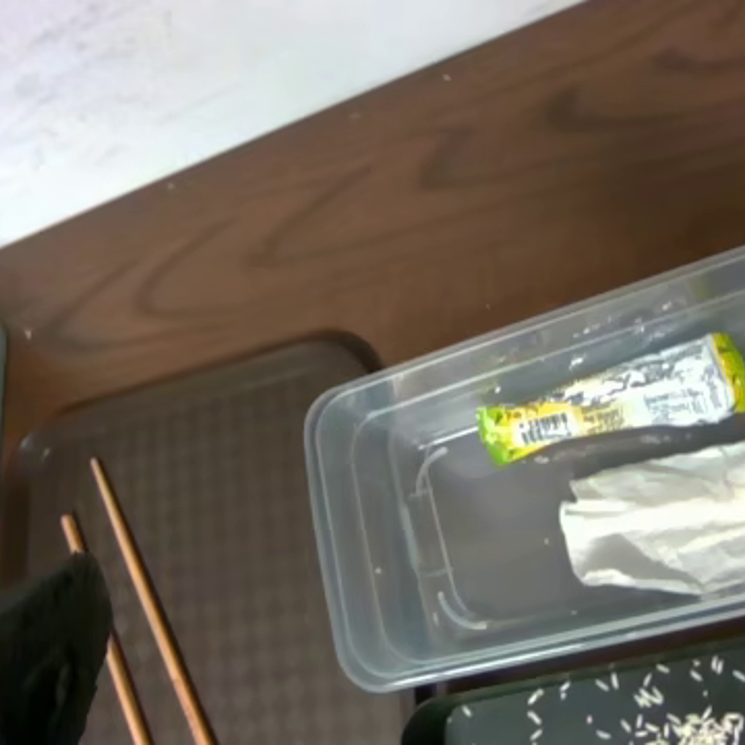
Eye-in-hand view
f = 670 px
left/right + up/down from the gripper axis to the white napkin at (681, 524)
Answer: 11.9 centimeters right, 13.0 centimeters down
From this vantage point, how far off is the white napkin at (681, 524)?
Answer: 32.1 centimeters
